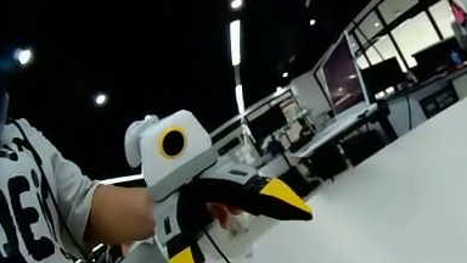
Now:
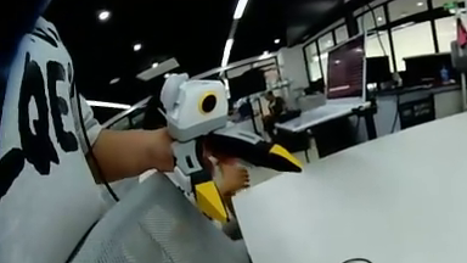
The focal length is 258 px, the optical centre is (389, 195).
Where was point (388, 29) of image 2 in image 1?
[388, 32]
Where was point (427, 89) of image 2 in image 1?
[443, 77]
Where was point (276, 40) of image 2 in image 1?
[284, 74]
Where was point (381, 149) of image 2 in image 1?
[398, 151]
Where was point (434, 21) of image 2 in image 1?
[428, 9]
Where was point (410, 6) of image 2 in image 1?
[401, 3]
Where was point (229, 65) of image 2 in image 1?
[247, 110]
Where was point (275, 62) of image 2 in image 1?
[291, 95]
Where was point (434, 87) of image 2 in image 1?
[450, 73]
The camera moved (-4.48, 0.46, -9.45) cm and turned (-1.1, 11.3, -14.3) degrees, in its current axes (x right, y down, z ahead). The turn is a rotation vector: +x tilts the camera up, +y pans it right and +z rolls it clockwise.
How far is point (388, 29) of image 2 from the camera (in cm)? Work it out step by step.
In image 1: (388, 32)
Lens distortion: too large to triangulate
Depth ~ 352.5 cm
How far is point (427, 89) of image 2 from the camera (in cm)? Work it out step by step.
In image 1: (443, 77)
Lens distortion: too large to triangulate
Depth ~ 214.1 cm
